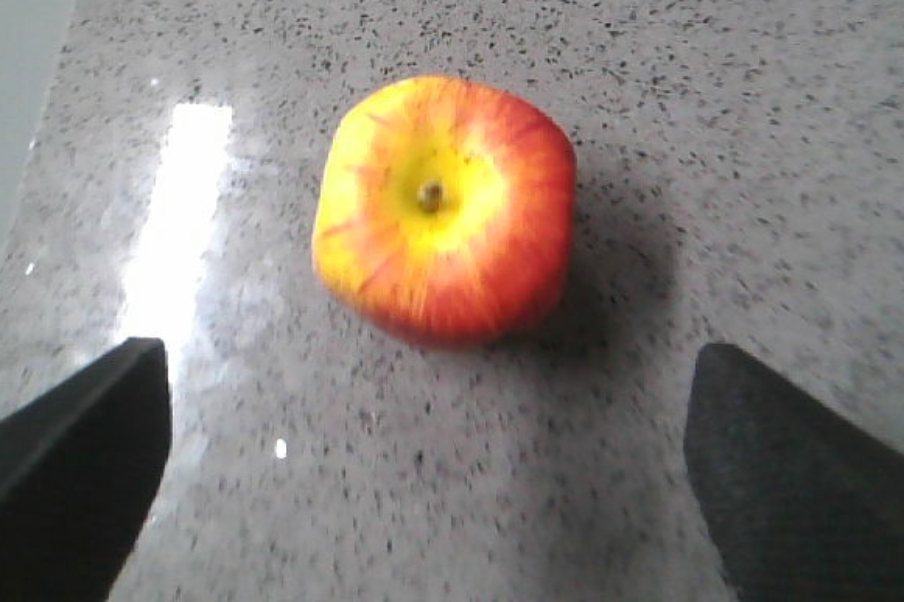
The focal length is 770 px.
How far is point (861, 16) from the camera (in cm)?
25.0
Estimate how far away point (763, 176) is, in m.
0.239
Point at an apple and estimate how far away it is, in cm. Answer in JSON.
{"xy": [444, 221], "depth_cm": 18.0}
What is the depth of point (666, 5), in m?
0.258
